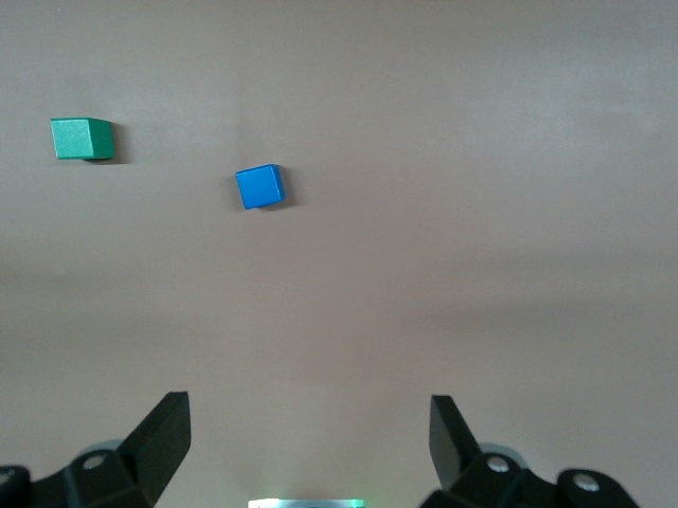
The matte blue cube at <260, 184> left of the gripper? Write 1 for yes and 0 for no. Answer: 1
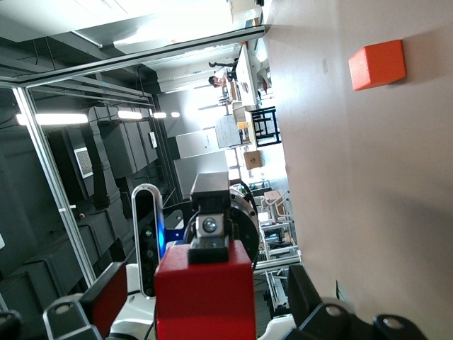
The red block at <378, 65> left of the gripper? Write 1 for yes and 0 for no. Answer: 0
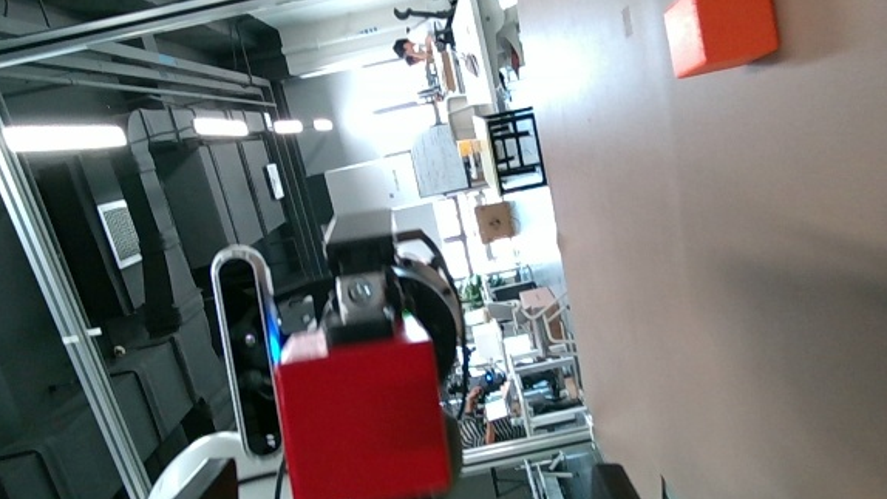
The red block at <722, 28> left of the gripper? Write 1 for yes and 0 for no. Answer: 0
